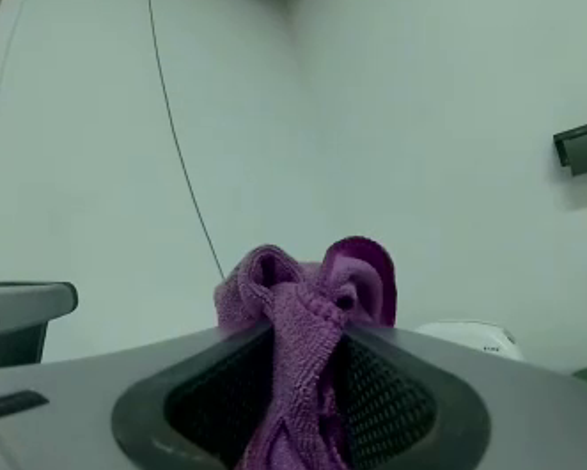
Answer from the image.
Input: how far behind the spot at x=86, y=181, depth-wise, is the spot at x=273, y=133? Answer in a sentence.
Output: The distance from the camera to the spot at x=273, y=133 exceeds that to the spot at x=86, y=181 by 18.5in.
Input: Can you tell how far the spot at x=266, y=164 is from the camera? Answer in a sentence.
Output: Along the camera's viewing axis, the spot at x=266, y=164 is 47.6in out.
Input: Find the depth of the spot at x=422, y=215. Answer in a sentence.
Output: The spot at x=422, y=215 appears at a camera distance of 41.8in.
Input: Less than 99in between the lens and the spot at x=238, y=4? (yes/no)
Output: yes
Input: is the camera less than 25in away from the spot at x=295, y=210
(yes/no)
Output: no
